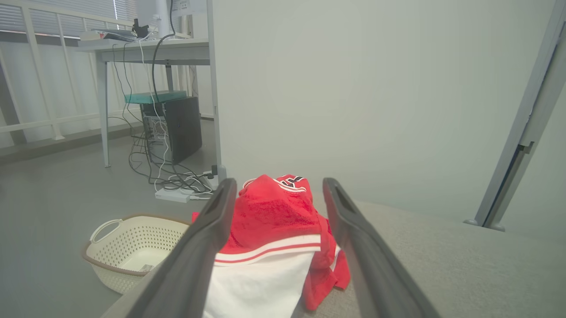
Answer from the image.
> Assess if pixel <320, 204> is at a larger distance from the camera than the garment at <269, 216>.
yes
> I'm checking: pixel <452, 184> further than 30 cm from the camera?
yes
> How far is it from pixel <170, 117> over to pixel <482, 38>, in cm? No need to be exact. Leave out the unit.
155
> Which is the more faraway one, pixel <57, 276> or pixel <482, 38>?
pixel <57, 276>
> Quick one: depth of pixel <183, 276>, in cm? No need to be exact. Leave out the unit.
6
